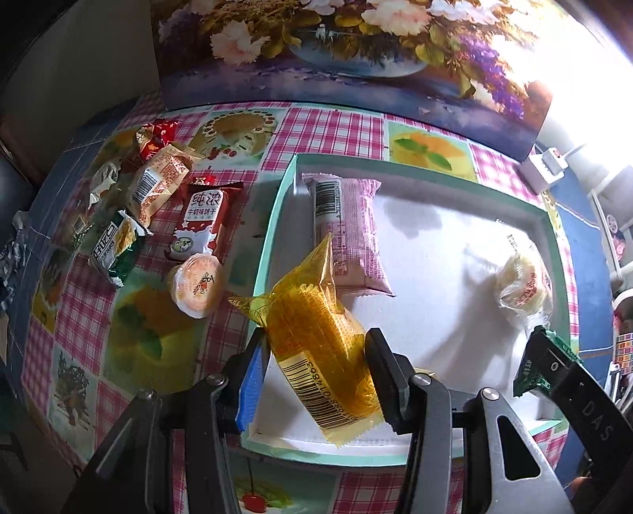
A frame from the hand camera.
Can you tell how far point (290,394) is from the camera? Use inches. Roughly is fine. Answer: 6 in.
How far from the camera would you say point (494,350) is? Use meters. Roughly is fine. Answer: 0.16 m.
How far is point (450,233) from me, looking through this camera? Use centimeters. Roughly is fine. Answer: 20 cm.
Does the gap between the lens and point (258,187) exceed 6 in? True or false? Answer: True.
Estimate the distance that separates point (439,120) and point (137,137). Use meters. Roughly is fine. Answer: 0.39 m.
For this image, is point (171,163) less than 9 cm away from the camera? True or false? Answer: False.
